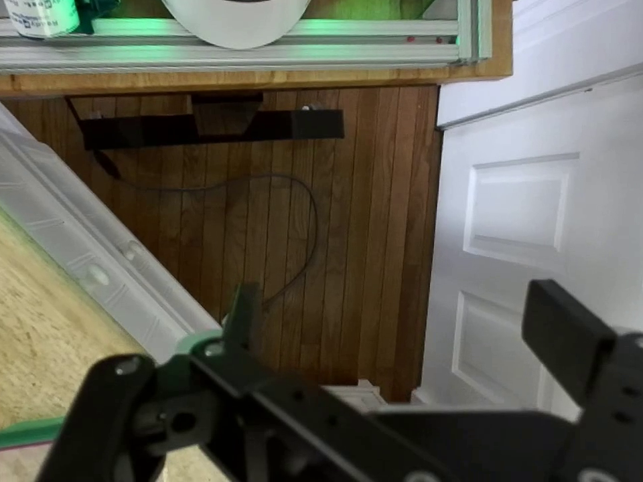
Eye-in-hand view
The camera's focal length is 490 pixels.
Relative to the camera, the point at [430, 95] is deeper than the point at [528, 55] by 0.372 meters.
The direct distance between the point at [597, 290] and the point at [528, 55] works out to 0.511 meters.
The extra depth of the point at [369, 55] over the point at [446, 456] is 0.413 meters.
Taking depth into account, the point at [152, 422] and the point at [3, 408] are 0.385 meters apart.
